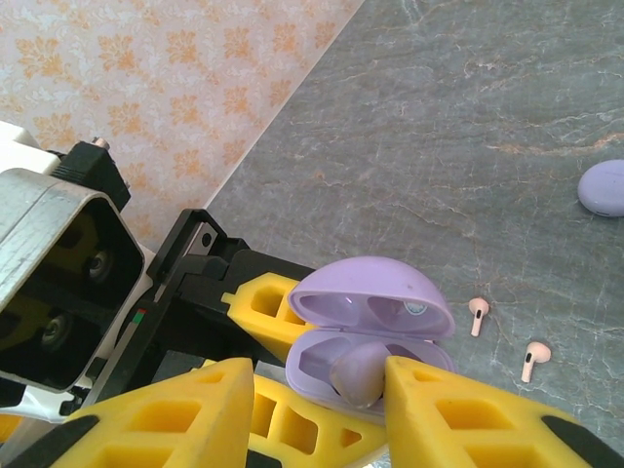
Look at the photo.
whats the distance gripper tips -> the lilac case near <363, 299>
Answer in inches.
about 0.9 inches
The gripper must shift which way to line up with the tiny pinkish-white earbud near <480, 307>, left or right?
right
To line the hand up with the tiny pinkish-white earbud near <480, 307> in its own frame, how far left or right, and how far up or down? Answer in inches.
5.6 inches to the right and 5.2 inches down
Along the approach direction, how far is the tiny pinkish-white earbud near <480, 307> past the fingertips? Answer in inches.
about 7.9 inches
